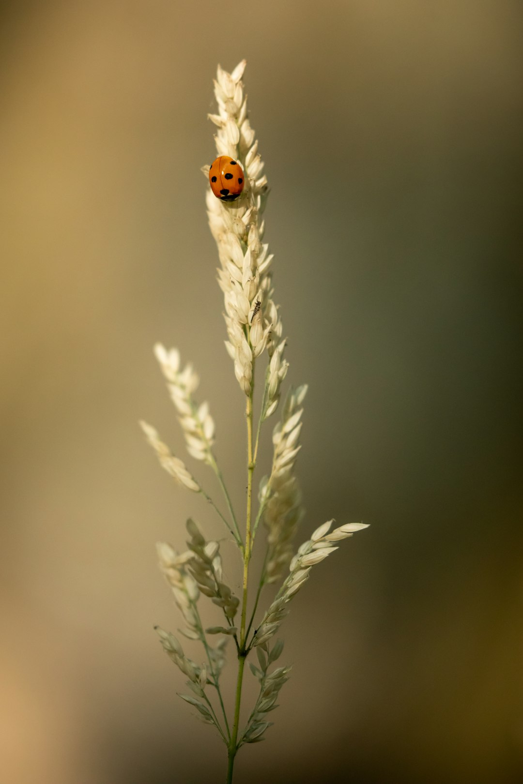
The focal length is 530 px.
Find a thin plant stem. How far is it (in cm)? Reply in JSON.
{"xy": [245, 585], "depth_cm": 8.7}
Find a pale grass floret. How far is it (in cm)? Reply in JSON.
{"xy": [201, 439], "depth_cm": 8.8}
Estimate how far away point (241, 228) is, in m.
0.089
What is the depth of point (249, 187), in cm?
9.0
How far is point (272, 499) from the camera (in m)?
0.089
